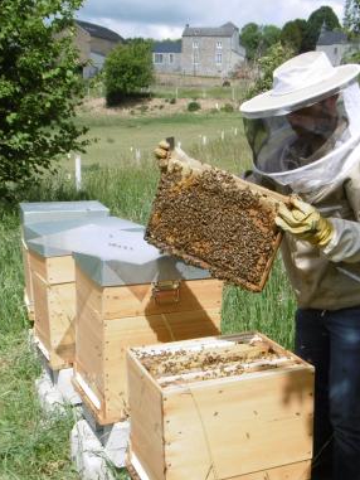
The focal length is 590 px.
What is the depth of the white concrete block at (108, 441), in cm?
286.1
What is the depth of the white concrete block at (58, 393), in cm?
359.6
